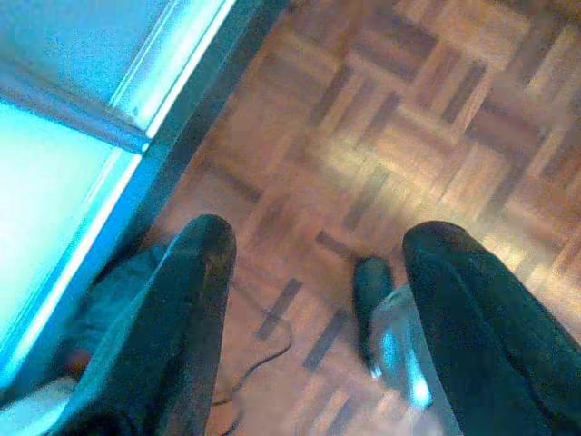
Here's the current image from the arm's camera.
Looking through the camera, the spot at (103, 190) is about 55.2 cm away.
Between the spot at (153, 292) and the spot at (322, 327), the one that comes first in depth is the spot at (153, 292).
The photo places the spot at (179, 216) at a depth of 67.7 cm.
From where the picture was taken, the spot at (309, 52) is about 67.5 cm away.
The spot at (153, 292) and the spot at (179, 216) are 63.8 cm apart.
